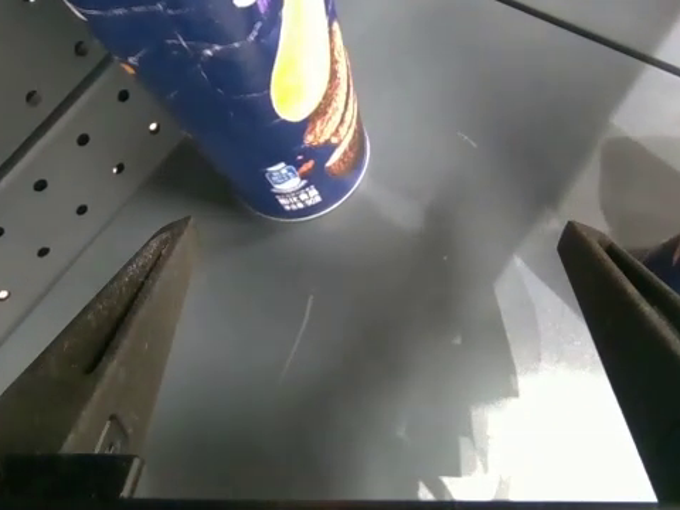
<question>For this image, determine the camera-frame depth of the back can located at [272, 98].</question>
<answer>~134mm</answer>
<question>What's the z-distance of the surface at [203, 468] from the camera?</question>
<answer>~179mm</answer>
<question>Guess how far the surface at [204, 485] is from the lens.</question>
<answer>~177mm</answer>
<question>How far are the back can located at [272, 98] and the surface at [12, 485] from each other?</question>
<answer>~108mm</answer>
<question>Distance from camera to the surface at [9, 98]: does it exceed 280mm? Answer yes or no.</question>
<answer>no</answer>
